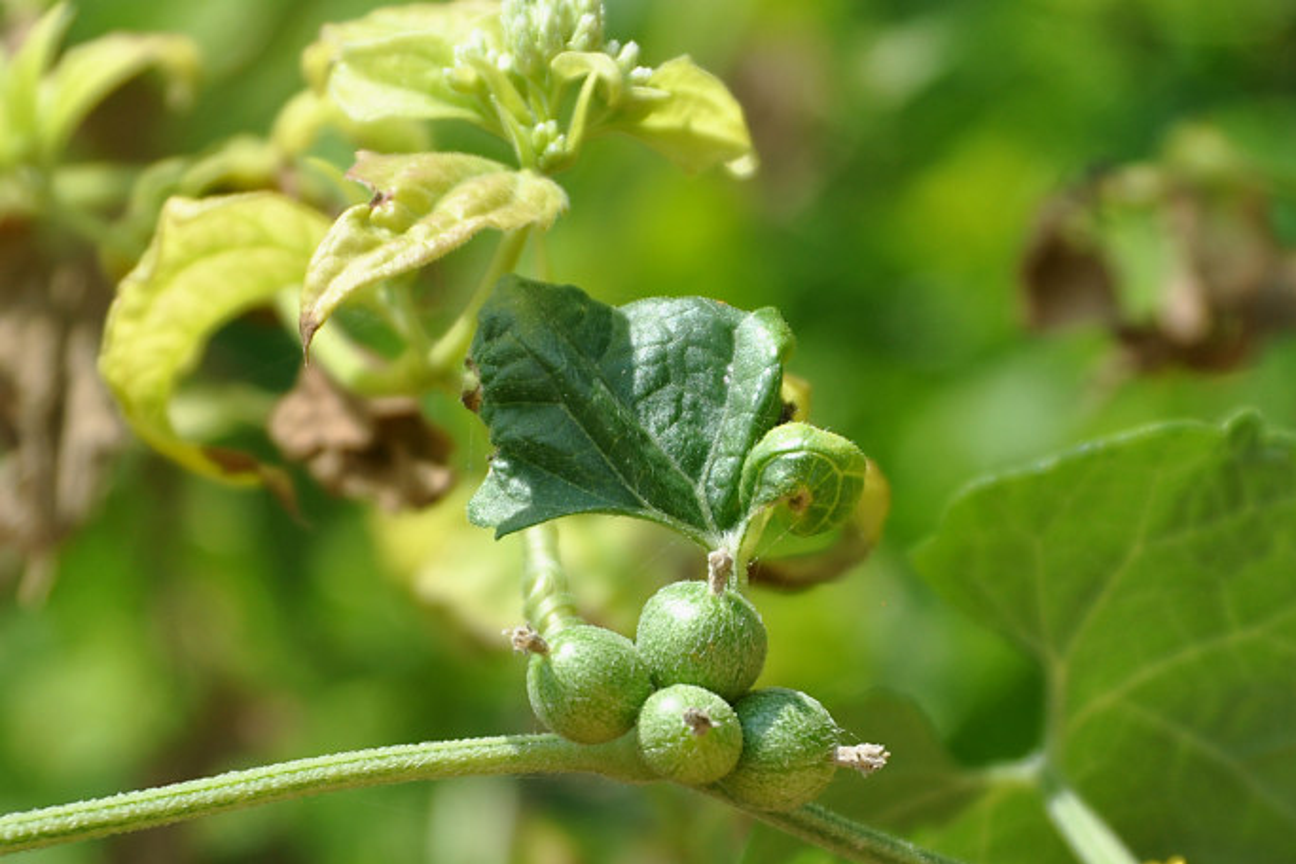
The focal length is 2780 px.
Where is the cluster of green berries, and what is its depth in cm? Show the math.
Position in the image: (690, 698)
Opposite edges: (520, 630), (880, 766)
Span in the image = sqrt((880 - 520)**2 + (766 - 630)**2) = 385 px
Real span ~ 2.5 cm
Depth = focal length * real span / span in the image = 2780 * 2.5 / 385 = 18.1 cm
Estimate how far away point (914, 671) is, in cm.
39.3
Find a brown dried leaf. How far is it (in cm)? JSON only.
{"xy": [1202, 285], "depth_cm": 30.0}
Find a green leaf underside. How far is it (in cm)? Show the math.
Position in the image: (620, 406)
Opposite edges: (480, 410), (779, 406)
Span in the image = sqrt((779 - 480)**2 + (410 - 406)**2) = 299 px
Real span ~ 2.1 cm
Depth = focal length * real span / span in the image = 2780 * 2.1 / 299 = 19.5 cm
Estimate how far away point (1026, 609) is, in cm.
23.9
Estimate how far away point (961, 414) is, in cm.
40.5
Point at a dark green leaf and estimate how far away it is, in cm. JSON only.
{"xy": [1240, 658], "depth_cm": 23.4}
